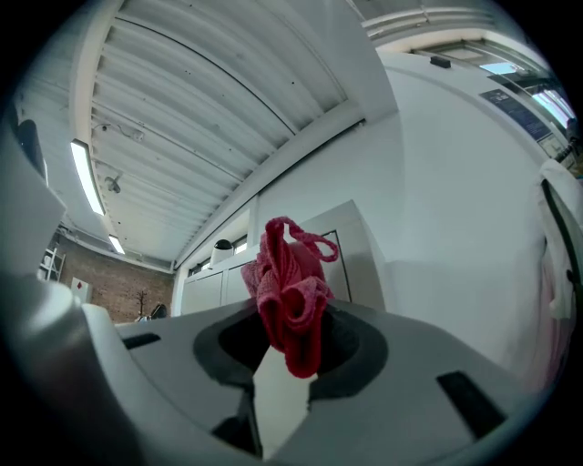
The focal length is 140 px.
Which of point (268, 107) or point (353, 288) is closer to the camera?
point (353, 288)

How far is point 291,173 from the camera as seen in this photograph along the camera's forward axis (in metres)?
1.053

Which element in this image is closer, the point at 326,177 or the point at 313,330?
the point at 313,330

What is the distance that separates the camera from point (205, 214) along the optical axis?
1774mm

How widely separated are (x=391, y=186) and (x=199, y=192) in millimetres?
1772

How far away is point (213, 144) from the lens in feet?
3.154

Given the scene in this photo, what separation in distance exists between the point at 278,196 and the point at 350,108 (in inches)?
32.18

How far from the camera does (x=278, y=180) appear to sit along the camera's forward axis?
113.9 cm

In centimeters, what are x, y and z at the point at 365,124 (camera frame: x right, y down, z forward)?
(49.5, -69.7, 70.7)

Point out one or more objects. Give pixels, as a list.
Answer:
- ribbed white ceiling [200,100]
- brick wall [114,287]

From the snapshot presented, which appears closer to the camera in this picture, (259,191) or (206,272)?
(206,272)

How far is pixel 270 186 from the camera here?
3.946 ft

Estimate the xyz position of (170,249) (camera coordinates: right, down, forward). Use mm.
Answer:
(-2980, 501, 2763)

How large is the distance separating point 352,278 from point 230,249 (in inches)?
16.34

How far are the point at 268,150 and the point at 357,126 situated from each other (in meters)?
0.730

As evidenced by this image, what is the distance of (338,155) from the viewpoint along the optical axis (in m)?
0.787

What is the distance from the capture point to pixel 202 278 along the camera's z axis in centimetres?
41.6

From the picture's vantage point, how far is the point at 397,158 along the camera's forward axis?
52.4cm
